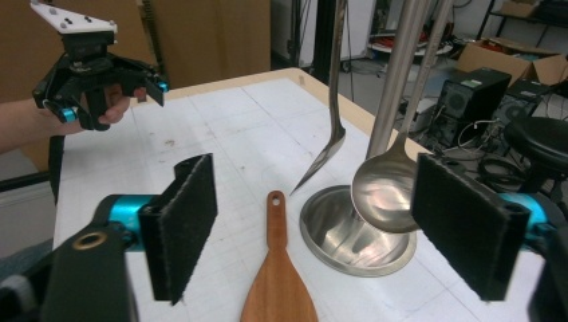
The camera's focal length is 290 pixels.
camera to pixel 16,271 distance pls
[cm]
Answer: Looks like 41.8 centimetres.
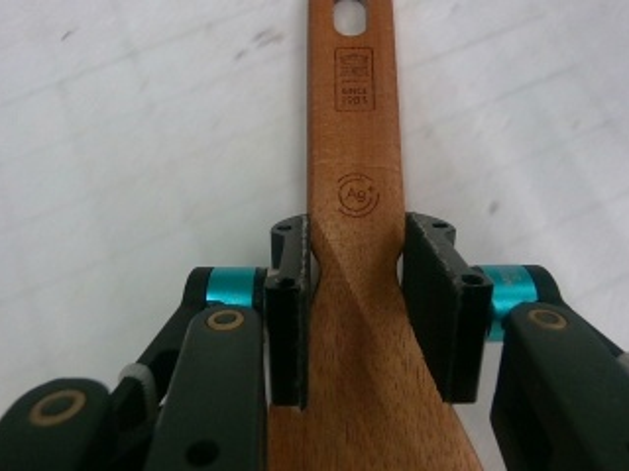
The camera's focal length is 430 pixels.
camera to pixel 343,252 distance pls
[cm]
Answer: Looks like 9.1 centimetres.
